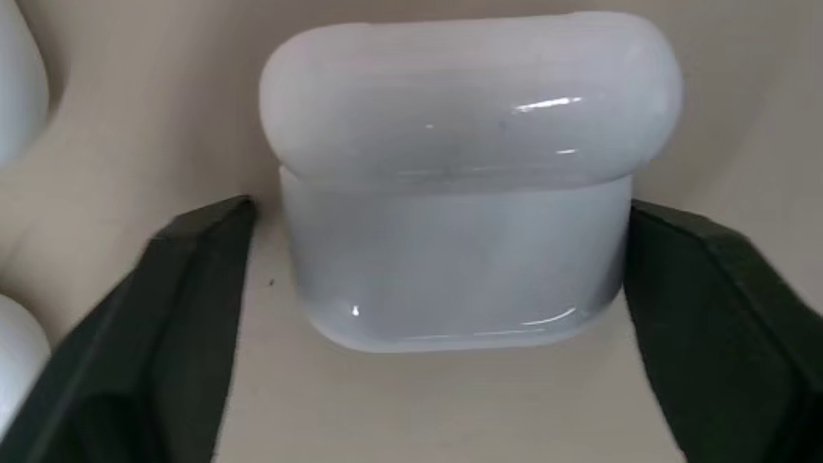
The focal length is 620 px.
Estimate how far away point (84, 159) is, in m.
0.094
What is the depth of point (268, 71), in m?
0.076
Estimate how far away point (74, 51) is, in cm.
8.9
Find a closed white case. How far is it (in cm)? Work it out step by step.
Location: (469, 185)
Endpoints: (281, 193), (632, 175)
Apparent span = √((632 − 281)² + (193 − 175)²) = 351 px
Physical span ≈ 4.6 cm
Depth = focal length × physical span ÷ apparent span = 620 × 4.6 ÷ 351 = 8.1 cm
